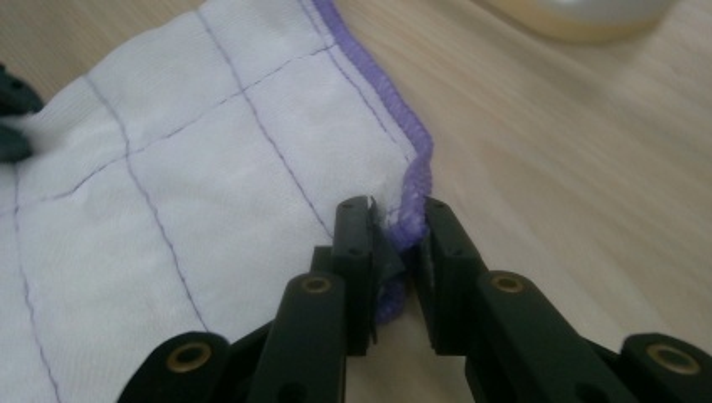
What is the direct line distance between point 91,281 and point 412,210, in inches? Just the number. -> 3.5
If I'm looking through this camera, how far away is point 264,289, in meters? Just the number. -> 0.094
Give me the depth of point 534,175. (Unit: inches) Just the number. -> 4.6
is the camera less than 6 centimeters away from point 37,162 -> no
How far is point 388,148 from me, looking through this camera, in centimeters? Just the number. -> 10.2
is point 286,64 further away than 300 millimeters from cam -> no
